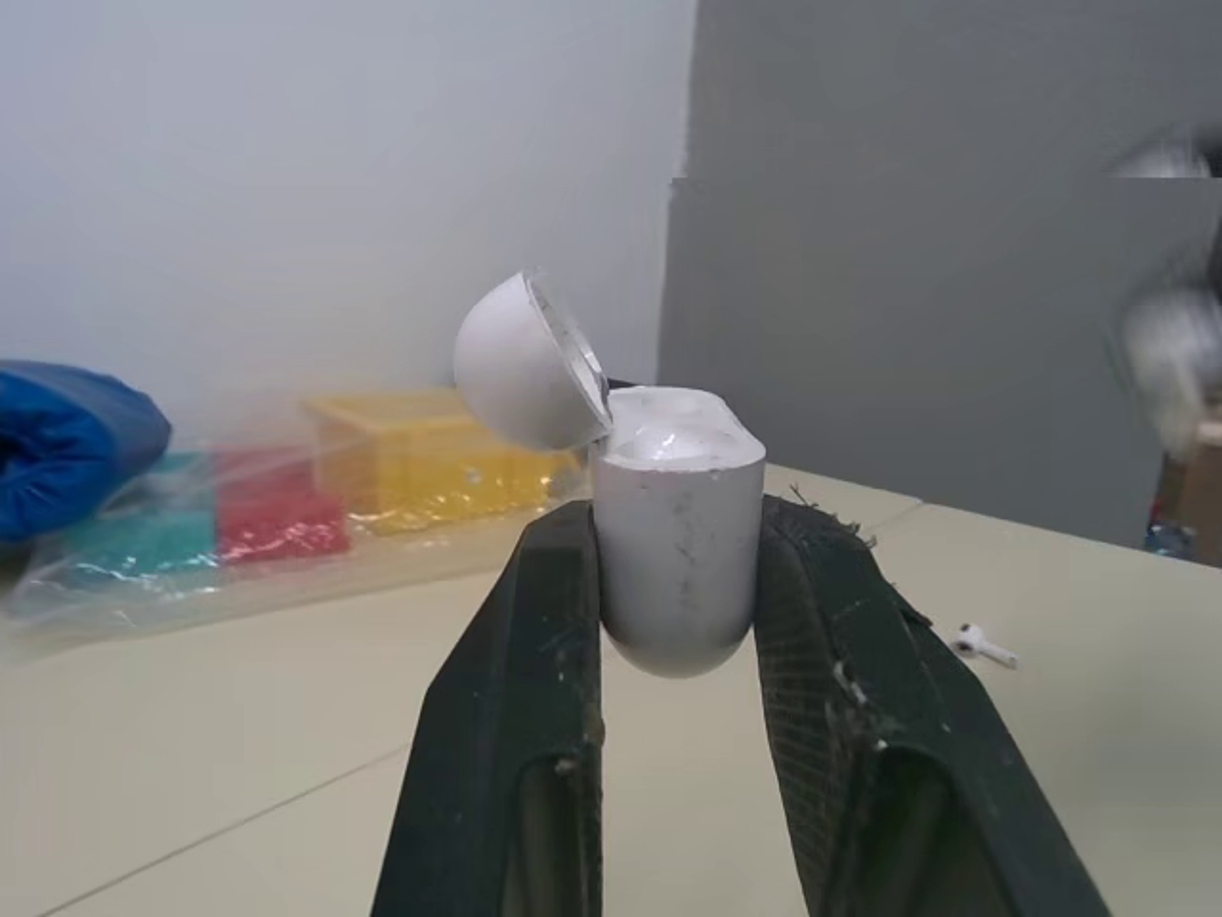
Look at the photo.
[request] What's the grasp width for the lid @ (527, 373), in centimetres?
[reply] 1.5
